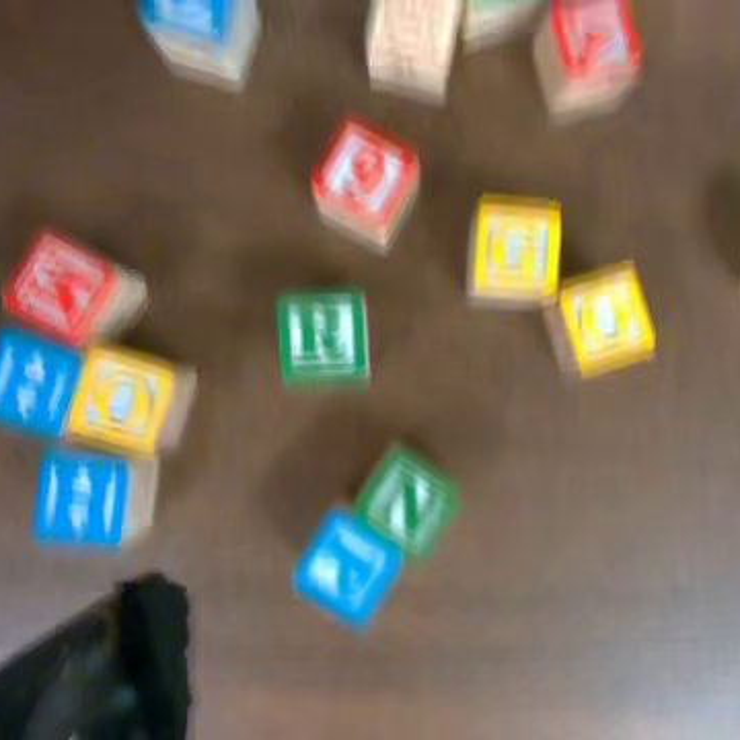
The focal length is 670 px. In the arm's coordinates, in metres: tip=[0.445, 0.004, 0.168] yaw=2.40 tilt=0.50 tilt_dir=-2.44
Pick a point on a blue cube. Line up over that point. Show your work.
Blue cube: at (348, 574)
Spot straight below the gripper: (420, 480)
Offset right in the picture: about -0.026 m
Offset up in the picture: about -0.033 m
Picture right, in the arm's axes = (cos(yaw), sin(yaw)) = (cos(2.40), sin(2.40)) = (-0.737, 0.675)
Picture up, in the arm's axes = (-sin(yaw), cos(yaw)) = (-0.675, -0.737)
Move = offset right * picture right + offset up * picture up = -0.026 * (-0.737, 0.675) + (-0.033) * (-0.675, -0.737) = (0.041, 0.007) m
New position = tip + move = (0.445, 0.004) + (0.041, 0.007) = (0.486, 0.011) m
Length of the move = sqrt(0.041^2 + 0.007^2) = 0.042 m
Lined up to begin with (within 0.02 m)? 0.042 >= 0.02, so no
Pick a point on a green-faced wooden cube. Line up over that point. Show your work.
Green-faced wooden cube: at (405, 506)
Spot straight below the gripper: (420, 480)
Offset right in the picture: about -0.005 m
Offset up in the picture: about -0.009 m
Picture right, in the arm's axes = (cos(yaw), sin(yaw)) = (cos(2.40), sin(2.40)) = (-0.737, 0.675)
Picture up, in the arm's axes = (-sin(yaw), cos(yaw)) = (-0.675, -0.737)
Move = offset right * picture right + offset up * picture up = -0.005 * (-0.737, 0.675) + (-0.009) * (-0.675, -0.737) = (0.010, 0.003) m
New position = tip + move = (0.445, 0.004) + (0.010, 0.003) = (0.455, 0.007) m
Length of the move = sqrt(0.010^2 + 0.003^2) = 0.010 m
Lined up to begin with (within 0.02 m)? 0.010 < 0.02, so yes
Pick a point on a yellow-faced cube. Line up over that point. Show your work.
Yellow-faced cube: at (516, 225)
Spot straight below the gripper: (420, 480)
Offset right in the picture: about 0.035 m
Offset up in the picture: about 0.094 m
Picture right, in the arm's axes = (cos(yaw), sin(yaw)) = (cos(2.40), sin(2.40)) = (-0.737, 0.675)
Picture up, in the arm's axes = (-sin(yaw), cos(yaw)) = (-0.675, -0.737)
Move = offset right * picture right + offset up * picture up = 0.035 * (-0.737, 0.675) + 0.094 * (-0.675, -0.737) = (-0.089, -0.046) m
New position = tip + move = (0.445, 0.004) + (-0.089, -0.046) = (0.356, -0.042) m
Length of the move = sqrt((-0.089)^2 + (-0.046)^2) = 0.100 m
Lined up to begin with (within 0.02 m)? 0.100 >= 0.02, so no
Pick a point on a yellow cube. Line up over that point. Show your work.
Yellow cube: at (128, 379)
Spot straight below the gripper: (420, 480)
Offset right in the picture: about -0.102 m
Offset up in the picture: about 0.036 m
Picture right, in the arm's axes = (cos(yaw), sin(yaw)) = (cos(2.40), sin(2.40)) = (-0.737, 0.675)
Picture up, in the arm's axes = (-sin(yaw), cos(yaw)) = (-0.675, -0.737)
Move = offset right * picture right + offset up * picture up = -0.102 * (-0.737, 0.675) + 0.036 * (-0.675, -0.737) = (0.051, -0.095) m
New position = tip + move = (0.445, 0.004) + (0.051, -0.095) = (0.496, -0.091) m
Length of the move = sqrt(0.051^2 + (-0.095)^2) = 0.108 m
Lined up to begin with (within 0.02 m)? 0.108 >= 0.02, so no
